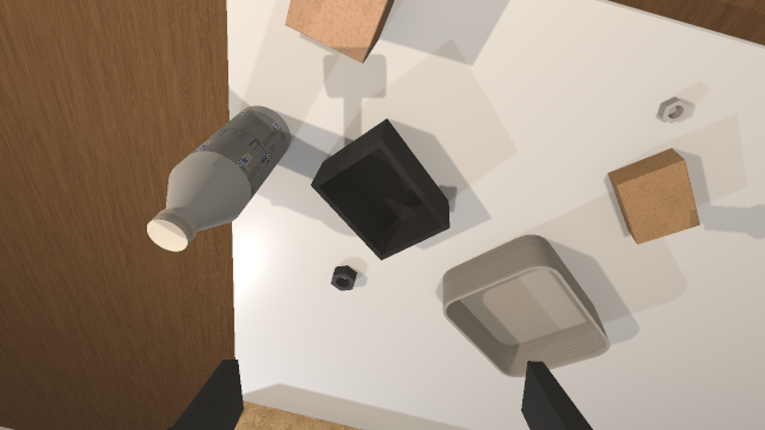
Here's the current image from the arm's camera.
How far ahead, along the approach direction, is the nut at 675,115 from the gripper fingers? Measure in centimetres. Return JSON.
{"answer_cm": 24.7}
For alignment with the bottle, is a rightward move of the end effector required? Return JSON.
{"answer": false}
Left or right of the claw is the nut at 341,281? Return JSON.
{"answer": "left"}
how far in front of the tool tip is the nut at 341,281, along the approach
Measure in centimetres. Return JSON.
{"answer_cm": 37.6}
